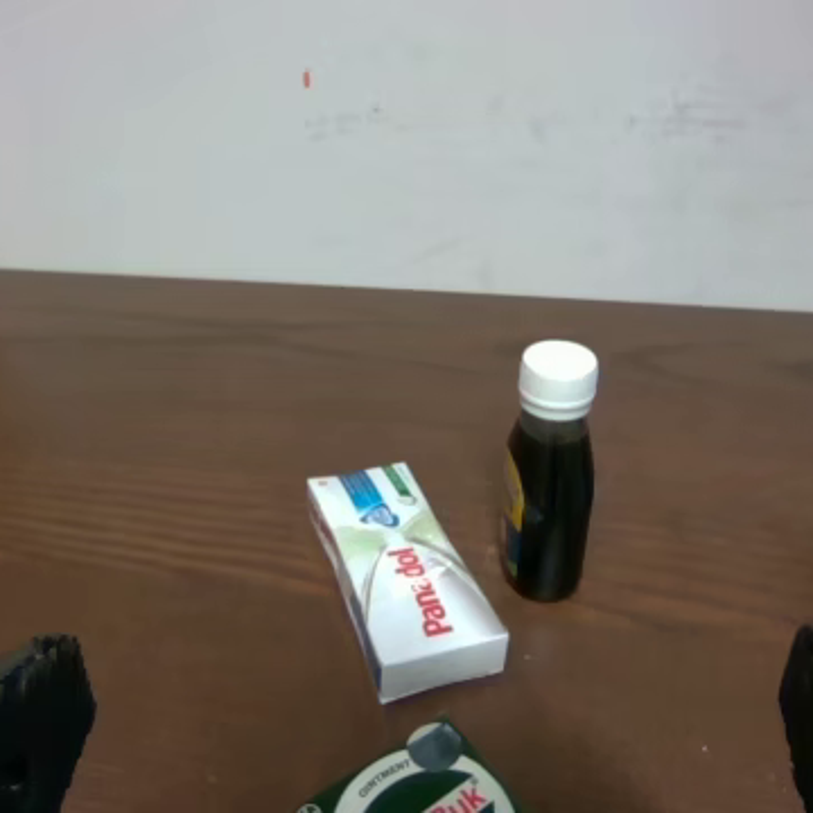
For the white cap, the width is 1.1 in.
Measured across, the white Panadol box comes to 1.9 in.
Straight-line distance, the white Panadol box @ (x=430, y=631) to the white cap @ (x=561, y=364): 4.4 in.
